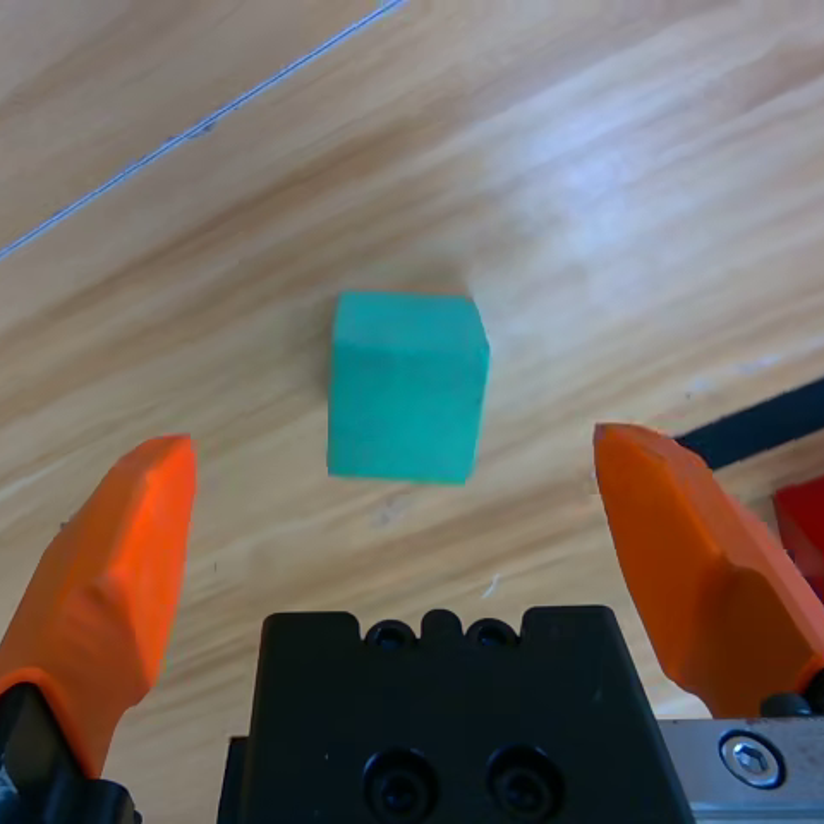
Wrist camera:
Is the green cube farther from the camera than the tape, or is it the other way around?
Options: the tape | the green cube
the tape
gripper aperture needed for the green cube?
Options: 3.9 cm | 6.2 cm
3.9 cm
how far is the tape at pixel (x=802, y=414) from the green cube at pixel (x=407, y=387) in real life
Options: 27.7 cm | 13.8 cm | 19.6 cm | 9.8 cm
13.8 cm
